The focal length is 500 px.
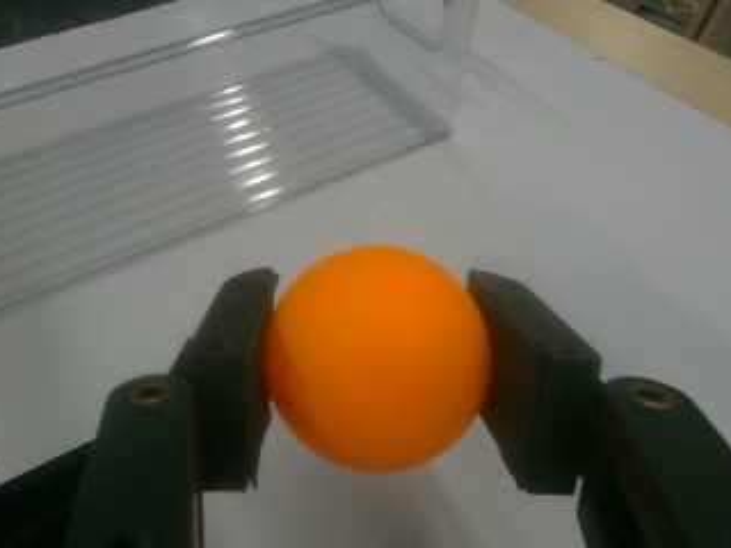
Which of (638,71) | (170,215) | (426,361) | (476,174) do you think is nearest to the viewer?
(426,361)

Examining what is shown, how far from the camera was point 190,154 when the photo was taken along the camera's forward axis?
21.9 cm

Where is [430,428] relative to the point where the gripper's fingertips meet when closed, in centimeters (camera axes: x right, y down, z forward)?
(1.0, 1.6, -4.1)

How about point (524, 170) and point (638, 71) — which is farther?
point (638, 71)

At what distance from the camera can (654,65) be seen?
31.3 cm

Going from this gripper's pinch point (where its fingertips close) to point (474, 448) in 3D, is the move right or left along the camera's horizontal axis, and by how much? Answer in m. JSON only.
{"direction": "right", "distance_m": 0.032}

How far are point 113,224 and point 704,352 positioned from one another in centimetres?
21.6

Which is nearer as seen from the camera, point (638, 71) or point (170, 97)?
point (170, 97)

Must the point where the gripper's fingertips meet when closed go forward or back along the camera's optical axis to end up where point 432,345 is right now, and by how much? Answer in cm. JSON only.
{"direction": "back", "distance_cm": 4.2}

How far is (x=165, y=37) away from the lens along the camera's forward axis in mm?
289

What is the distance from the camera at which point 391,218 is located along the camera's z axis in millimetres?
200

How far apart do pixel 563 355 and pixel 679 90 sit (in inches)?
11.77

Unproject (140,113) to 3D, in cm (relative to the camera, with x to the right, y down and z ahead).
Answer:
(-11.1, -8.0, 23.7)

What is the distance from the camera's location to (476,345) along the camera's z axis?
76 millimetres

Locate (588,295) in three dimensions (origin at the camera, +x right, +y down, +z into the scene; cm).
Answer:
(7.7, 0.8, 18.0)

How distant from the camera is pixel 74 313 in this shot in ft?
0.547

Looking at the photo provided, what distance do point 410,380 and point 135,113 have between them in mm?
226

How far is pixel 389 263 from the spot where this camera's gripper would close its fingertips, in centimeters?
3.8

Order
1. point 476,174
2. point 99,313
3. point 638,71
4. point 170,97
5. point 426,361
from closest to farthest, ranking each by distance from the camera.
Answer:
1. point 426,361
2. point 99,313
3. point 476,174
4. point 170,97
5. point 638,71

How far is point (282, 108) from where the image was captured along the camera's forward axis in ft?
0.792

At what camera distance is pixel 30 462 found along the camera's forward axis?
0.135 m

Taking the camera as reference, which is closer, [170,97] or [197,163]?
[197,163]

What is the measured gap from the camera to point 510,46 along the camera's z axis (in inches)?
11.13

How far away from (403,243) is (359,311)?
0.123 metres

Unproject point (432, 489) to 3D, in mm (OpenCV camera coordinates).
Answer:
(18, 59, 138)

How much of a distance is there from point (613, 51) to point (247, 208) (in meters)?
0.262

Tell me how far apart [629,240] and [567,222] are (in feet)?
0.074
